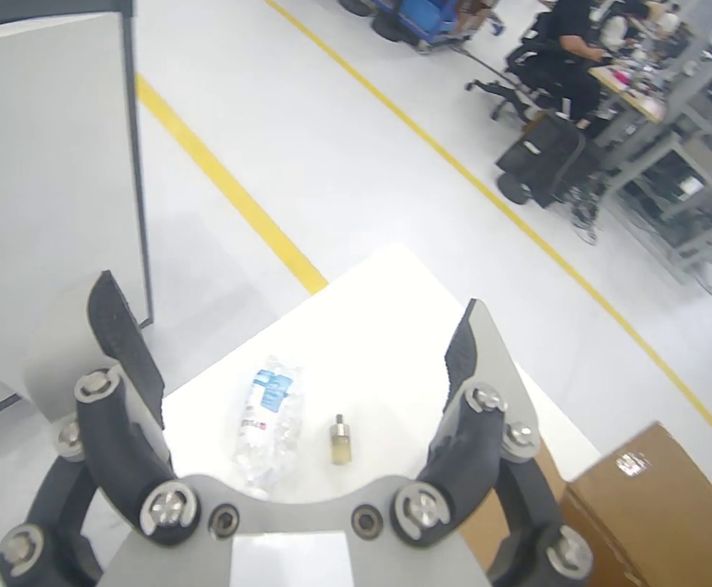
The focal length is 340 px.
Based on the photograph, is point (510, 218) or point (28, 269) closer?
point (28, 269)

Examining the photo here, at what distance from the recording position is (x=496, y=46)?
403.9 centimetres

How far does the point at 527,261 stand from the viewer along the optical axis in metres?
2.086

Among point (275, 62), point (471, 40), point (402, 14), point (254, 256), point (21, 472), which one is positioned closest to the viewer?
point (21, 472)

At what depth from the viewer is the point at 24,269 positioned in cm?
42.9

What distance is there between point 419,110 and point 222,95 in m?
1.421

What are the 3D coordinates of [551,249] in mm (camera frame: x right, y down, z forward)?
(1207, -271, 2270)

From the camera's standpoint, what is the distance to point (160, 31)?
1677 millimetres

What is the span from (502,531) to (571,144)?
8.277ft

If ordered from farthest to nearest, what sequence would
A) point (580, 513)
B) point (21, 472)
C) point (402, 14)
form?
point (402, 14), point (21, 472), point (580, 513)

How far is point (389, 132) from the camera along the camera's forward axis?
214.0 cm

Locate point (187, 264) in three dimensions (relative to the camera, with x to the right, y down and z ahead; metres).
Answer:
(-0.599, -0.104, 1.142)

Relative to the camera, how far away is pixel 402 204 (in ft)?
6.044

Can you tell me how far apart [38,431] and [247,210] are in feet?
3.315

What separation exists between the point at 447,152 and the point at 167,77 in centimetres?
173.4

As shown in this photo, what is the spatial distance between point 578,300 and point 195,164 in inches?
85.61

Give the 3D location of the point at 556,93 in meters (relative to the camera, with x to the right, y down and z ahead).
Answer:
(1.550, -1.547, 2.735)

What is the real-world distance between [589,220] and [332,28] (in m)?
2.424

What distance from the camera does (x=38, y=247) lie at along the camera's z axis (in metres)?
0.426

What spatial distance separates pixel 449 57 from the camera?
322.4 centimetres

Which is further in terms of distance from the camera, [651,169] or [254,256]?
[651,169]

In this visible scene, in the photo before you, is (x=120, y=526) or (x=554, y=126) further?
(x=554, y=126)

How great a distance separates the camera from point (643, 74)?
7.927ft
